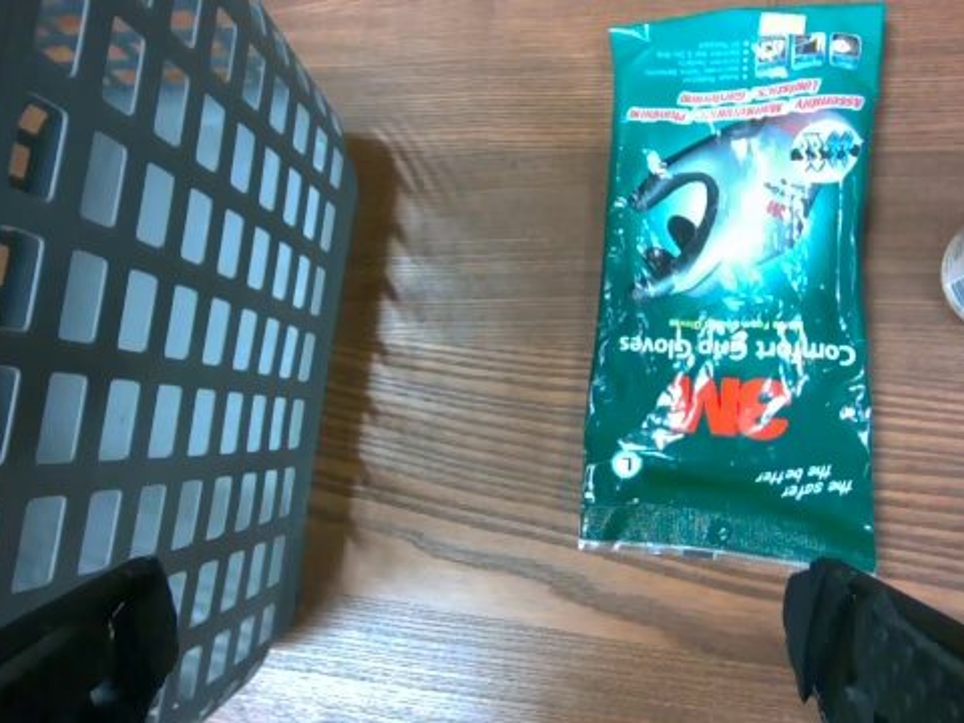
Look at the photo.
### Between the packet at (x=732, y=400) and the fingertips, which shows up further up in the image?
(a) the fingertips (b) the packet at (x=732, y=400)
(b) the packet at (x=732, y=400)

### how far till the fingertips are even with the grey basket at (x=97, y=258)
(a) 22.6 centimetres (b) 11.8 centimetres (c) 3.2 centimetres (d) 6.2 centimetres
(b) 11.8 centimetres

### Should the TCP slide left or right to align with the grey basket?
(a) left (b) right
(a) left

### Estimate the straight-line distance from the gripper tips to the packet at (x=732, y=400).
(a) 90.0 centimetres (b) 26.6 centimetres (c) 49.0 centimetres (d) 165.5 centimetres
(b) 26.6 centimetres

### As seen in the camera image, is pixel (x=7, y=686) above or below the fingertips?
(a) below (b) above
(a) below

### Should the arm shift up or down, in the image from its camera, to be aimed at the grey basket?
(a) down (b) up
(b) up

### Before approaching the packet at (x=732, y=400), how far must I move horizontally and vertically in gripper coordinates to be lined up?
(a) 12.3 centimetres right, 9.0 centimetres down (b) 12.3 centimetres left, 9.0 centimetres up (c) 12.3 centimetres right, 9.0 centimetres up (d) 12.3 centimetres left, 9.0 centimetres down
(a) 12.3 centimetres right, 9.0 centimetres down

